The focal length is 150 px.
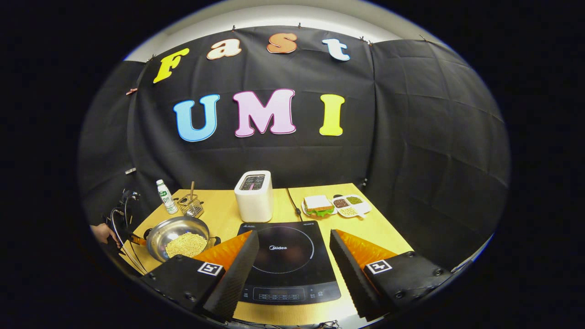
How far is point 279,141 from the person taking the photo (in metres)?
0.937

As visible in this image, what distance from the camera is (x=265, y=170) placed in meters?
0.982

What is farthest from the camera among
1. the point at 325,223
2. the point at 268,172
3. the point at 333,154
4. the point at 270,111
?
the point at 333,154

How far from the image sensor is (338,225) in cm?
52.3

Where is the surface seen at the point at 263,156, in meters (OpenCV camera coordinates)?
(-0.201, -0.082, 0.952)

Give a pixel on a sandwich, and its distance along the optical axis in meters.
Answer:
(317,204), 0.608 meters

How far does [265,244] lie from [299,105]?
2.862 feet

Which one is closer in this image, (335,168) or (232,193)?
(232,193)

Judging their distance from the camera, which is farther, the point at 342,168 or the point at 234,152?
the point at 342,168

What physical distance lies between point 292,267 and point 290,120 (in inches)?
34.37

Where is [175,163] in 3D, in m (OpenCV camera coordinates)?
(-0.856, -0.034, 0.808)

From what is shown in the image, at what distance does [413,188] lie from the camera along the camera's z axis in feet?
2.443

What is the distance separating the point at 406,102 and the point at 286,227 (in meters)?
1.113

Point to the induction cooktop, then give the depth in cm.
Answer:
(285, 256), 34.1 cm

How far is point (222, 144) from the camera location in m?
0.873

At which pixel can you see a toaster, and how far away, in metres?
[253, 195], 0.514 metres

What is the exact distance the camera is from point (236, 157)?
923 millimetres

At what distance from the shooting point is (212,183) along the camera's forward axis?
0.942m

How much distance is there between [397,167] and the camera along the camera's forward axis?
868 millimetres

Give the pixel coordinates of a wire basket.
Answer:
(192,206)

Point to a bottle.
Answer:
[165,196]

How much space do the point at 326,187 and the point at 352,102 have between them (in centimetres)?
70.6
